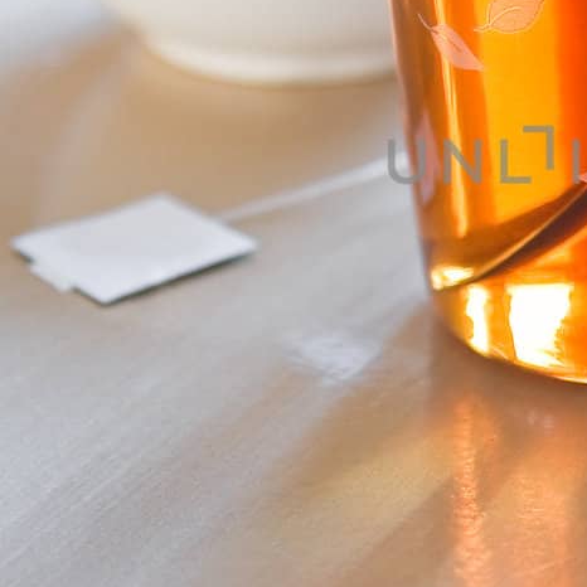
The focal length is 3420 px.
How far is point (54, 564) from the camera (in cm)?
44.8
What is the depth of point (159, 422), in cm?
47.9
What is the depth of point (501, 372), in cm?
48.6
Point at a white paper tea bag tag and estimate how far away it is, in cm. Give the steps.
Pixel: (131, 248)
Edge pixels: (14, 251), (255, 241)
Apparent size = √((255 - 14)² + (251 - 241)²) = 241 px
Actual size ≈ 3.7 cm
Depth = focal length × actual size / apparent size = 3420 × 3.7 / 241 = 52.5 cm
